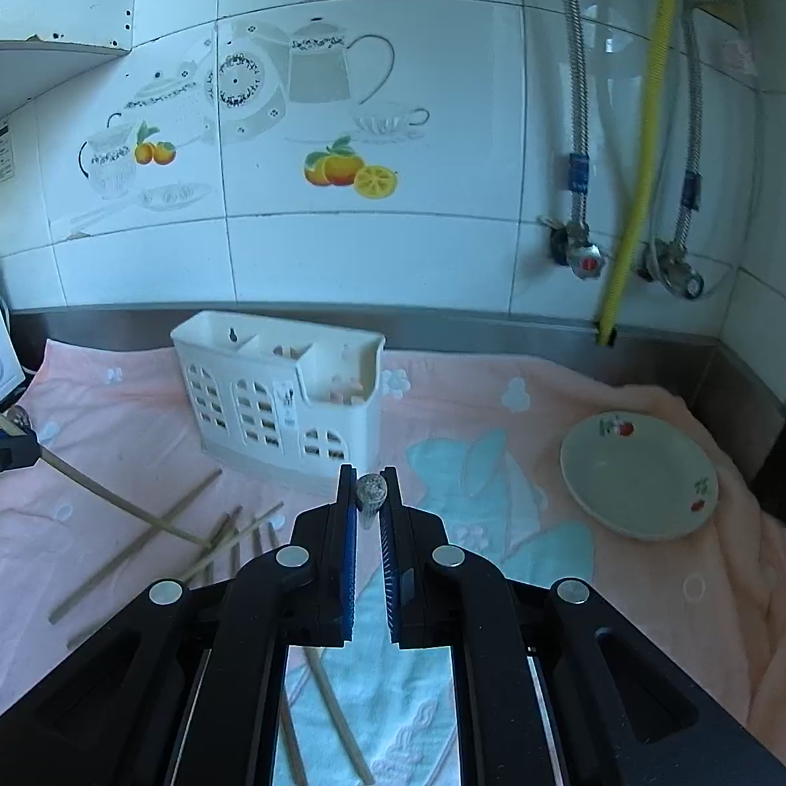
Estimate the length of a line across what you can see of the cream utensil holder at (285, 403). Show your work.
Physical size ~ 15.4 cm
Edges: (264, 478), (286, 320)
Apparent size = sqrt((286 - 264)**2 + (478 - 320)**2) = 160 px
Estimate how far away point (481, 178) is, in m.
0.371
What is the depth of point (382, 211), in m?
0.407
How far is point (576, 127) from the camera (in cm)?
29.4
